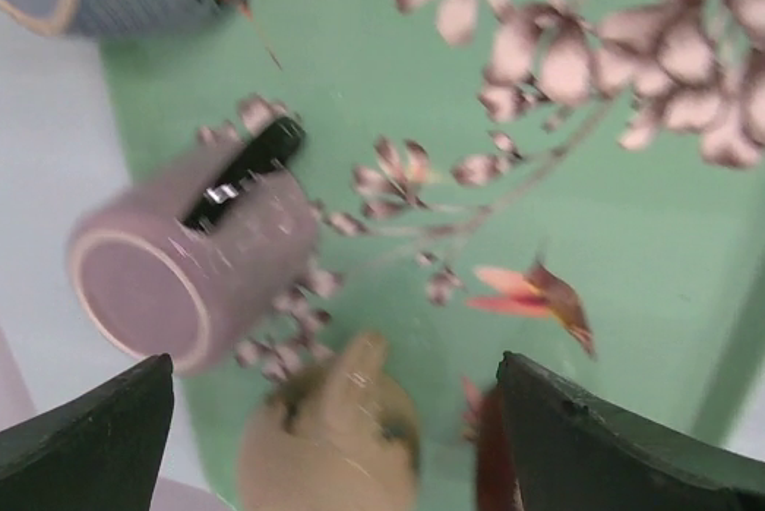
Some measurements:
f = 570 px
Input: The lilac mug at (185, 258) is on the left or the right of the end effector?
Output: To line up with the lilac mug at (185, 258), the gripper must shift left.
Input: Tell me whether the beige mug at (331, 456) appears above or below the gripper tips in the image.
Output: In the image, the beige mug at (331, 456) is below the gripper tips.
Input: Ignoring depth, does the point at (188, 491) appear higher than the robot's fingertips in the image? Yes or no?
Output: No.
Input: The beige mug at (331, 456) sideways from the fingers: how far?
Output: The horizontal offset in the image from the tool tip to the beige mug at (331, 456) is 0.4 cm to the left.
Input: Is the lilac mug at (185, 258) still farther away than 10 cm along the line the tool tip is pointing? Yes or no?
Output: no
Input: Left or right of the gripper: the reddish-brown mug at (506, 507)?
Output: Horizontally, the reddish-brown mug at (506, 507) is offset from the gripper to the right.
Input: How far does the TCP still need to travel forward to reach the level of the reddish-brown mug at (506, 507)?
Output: Measured along the approach axis, the fingertips are short of the reddish-brown mug at (506, 507) by 0.5 cm.
